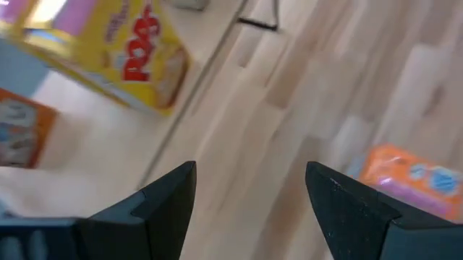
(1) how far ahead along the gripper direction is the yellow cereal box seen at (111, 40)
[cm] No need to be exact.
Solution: 7
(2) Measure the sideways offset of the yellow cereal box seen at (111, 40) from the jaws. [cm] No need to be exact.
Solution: left: 9
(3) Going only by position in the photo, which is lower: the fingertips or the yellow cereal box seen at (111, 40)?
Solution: the fingertips
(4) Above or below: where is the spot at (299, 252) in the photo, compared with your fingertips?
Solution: below
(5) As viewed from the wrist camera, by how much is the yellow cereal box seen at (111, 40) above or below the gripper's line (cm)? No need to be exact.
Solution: up: 6
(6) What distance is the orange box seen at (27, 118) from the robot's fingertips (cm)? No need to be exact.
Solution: 27
